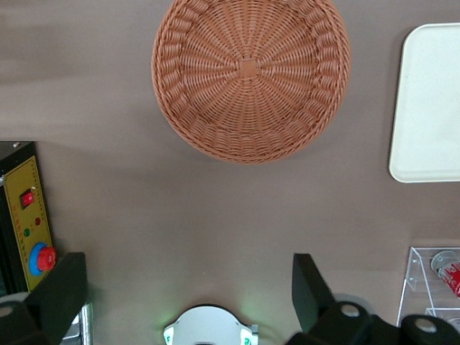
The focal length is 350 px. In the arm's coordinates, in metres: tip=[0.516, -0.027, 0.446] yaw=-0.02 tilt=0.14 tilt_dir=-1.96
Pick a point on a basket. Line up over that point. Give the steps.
Basket: pixel (250, 60)
Going straight down, the gripper lands at: (222, 101)
Offset right in the picture ≈ 0.045 m
Offset up in the picture ≈ 0.065 m
Picture right, in the arm's axes = (cos(yaw), sin(yaw)) = (cos(-0.02), sin(-0.02)) = (1.000, -0.020)
Picture up, in the arm's axes = (-sin(yaw), cos(yaw)) = (0.020, 1.000)
Move = offset right · picture right + offset up · picture up = 0.045 · (1.000, -0.020) + 0.065 · (0.020, 1.000) = (0.046, 0.064) m
Goal = tip + move = (0.516, -0.027) + (0.046, 0.064) = (0.562, 0.037) m
Distance to move = √(0.046² + 0.064²) = 0.079 m
Already lined up (within 0.02 m)? 0.079 ≥ 0.02, so no
